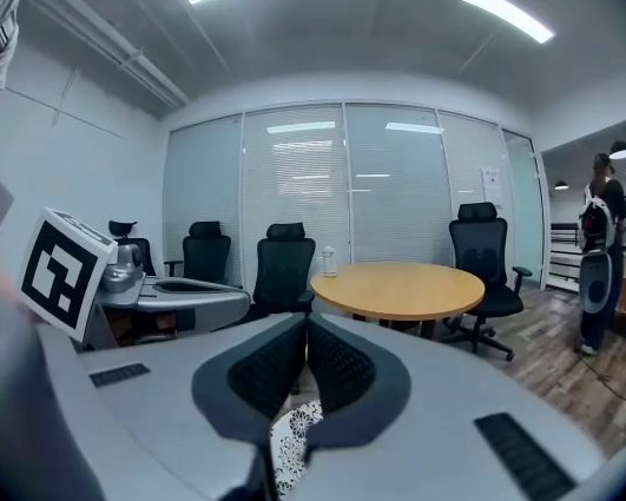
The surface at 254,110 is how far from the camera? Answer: Depth: 155.4 cm.
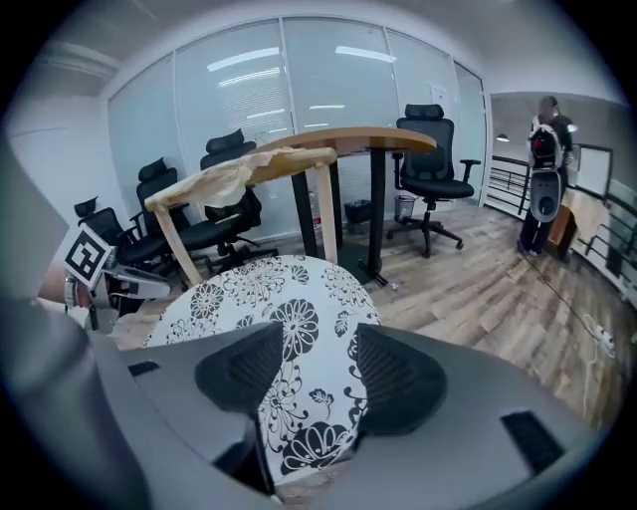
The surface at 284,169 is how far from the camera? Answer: Depth: 25.8 cm.
